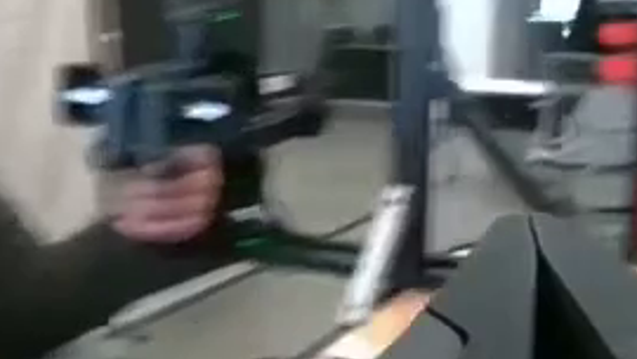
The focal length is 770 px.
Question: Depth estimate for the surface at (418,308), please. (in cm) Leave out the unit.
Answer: 76.5

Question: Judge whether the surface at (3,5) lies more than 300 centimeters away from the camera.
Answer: no

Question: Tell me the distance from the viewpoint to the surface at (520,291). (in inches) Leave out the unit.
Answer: 3.0

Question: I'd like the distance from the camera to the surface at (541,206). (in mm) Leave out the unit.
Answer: 763

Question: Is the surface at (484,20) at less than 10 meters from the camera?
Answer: yes

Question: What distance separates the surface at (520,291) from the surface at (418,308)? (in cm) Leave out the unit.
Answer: 70.3

